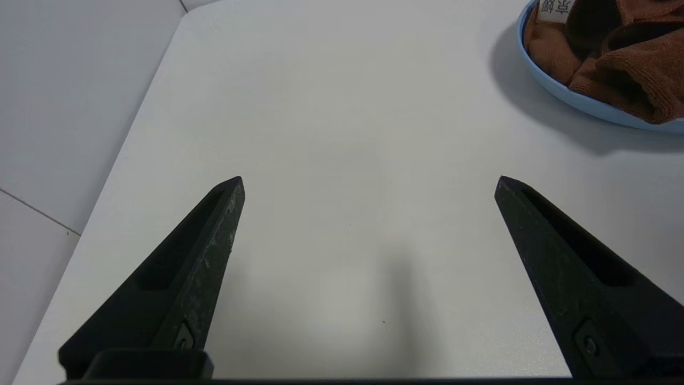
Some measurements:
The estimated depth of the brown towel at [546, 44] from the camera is 26.0 centimetres.
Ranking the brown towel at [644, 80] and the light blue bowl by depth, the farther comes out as the light blue bowl.
